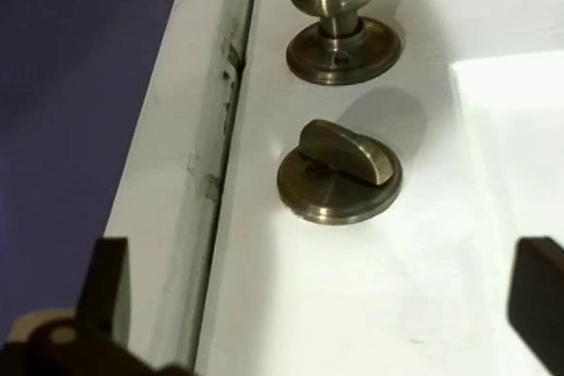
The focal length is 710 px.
| the lock at column 340, row 176 width (real) | 6.0 centimeters |
| the knob at column 335, row 12 depth | 39.9 centimeters |
